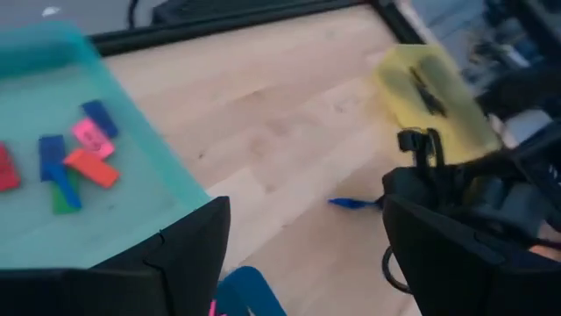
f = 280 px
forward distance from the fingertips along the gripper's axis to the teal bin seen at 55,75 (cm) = 23.3
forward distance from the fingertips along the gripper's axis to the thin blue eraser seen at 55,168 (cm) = 15.2
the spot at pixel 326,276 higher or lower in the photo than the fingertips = lower
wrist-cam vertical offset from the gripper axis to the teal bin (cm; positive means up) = +3.7
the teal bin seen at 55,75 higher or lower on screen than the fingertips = higher
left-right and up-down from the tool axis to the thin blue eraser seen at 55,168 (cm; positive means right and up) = [-22.7, -4.3]
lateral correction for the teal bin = left
